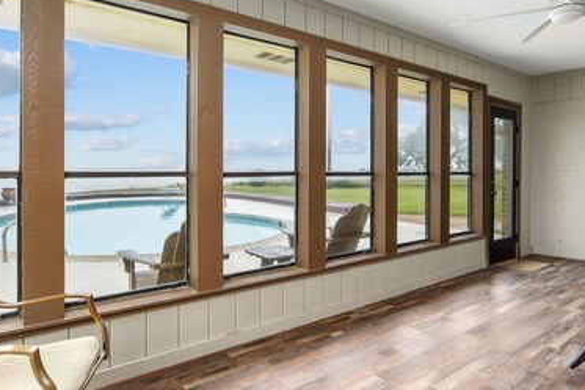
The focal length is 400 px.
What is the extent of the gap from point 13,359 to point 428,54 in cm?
447

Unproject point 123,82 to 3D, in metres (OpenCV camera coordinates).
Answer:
(-1.17, -0.78, 2.71)

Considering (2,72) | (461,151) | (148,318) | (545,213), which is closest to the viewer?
(2,72)

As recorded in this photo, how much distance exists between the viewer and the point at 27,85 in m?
2.11

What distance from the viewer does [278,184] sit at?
346 centimetres

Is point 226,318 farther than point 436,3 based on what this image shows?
No

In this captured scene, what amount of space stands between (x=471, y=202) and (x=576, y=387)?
3176 millimetres

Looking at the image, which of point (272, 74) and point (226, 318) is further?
point (272, 74)

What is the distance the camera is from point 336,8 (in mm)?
3502

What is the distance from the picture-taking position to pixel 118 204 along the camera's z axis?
297cm

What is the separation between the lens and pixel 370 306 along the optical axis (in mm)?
3854

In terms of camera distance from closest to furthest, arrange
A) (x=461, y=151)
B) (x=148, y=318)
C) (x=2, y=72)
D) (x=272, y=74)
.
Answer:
(x=2, y=72) → (x=148, y=318) → (x=272, y=74) → (x=461, y=151)

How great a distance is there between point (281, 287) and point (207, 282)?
2.18 feet

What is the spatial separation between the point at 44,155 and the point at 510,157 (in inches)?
233

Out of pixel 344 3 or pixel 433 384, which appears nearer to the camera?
pixel 433 384

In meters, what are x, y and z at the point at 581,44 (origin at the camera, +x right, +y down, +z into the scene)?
(3.32, -1.74, 4.54)

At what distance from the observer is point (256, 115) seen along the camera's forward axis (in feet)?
11.0

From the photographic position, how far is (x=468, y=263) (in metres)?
5.09

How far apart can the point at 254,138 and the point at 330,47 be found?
106 centimetres

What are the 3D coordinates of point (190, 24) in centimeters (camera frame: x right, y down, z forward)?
(-72, -122, 276)

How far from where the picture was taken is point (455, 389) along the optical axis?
2.40m

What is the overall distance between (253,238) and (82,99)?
6.92ft

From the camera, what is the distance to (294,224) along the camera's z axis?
3.52 meters
